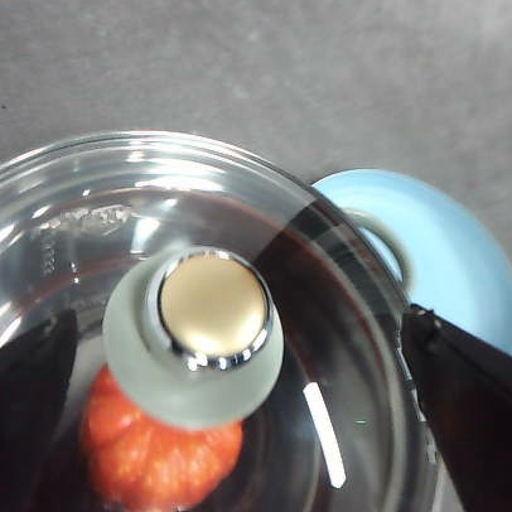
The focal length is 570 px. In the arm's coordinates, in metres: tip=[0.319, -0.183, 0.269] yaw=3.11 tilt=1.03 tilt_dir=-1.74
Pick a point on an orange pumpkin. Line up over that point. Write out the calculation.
Orange pumpkin: at (149, 467)
Where the gripper would land: (160, 483)
Error right in the picture ≈ -0.005 m
Error up in the picture ≈ 0.006 m
Picture right, in the arm's axes = (cos(yaw), sin(yaw)) = (cos(3.11), sin(3.11)) = (-1.000, 0.032)
Picture up, in the arm's axes = (-sin(yaw), cos(yaw)) = (-0.032, -1.000)
Move = error right × picture right + error up × picture up = -0.005 × (-1.000, 0.032) + 0.006 × (-0.032, -1.000) = (0.005, -0.006) m
Target = tip + move = (0.319, -0.183) + (0.005, -0.006) = (0.324, -0.189) m
Distance to move = √(0.005² + (-0.006)²) = 0.008 m
Lined up to begin with (within 0.02 m)? 0.008 < 0.02, so yes
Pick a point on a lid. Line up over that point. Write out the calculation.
Lid: at (259, 307)
Where the gripper would land: (160, 483)
Error right in the picture ≈ 0.021 m
Error up in the picture ≈ 0.039 m
Picture right, in the arm's axes = (cos(yaw), sin(yaw)) = (cos(3.11), sin(3.11)) = (-1.000, 0.032)
Picture up, in the arm's axes = (-sin(yaw), cos(yaw)) = (-0.032, -1.000)
Move = error right × picture right + error up × picture up = 0.021 × (-1.000, 0.032) + 0.039 × (-0.032, -1.000) = (-0.022, -0.038) m
Target = tip + move = (0.319, -0.183) + (-0.022, -0.038) = (0.297, -0.221) m
Distance to move = √((-0.022)² + (-0.038)²) = 0.044 m
Lined up to begin with (within 0.02 m)? 0.044 ≥ 0.02, so no
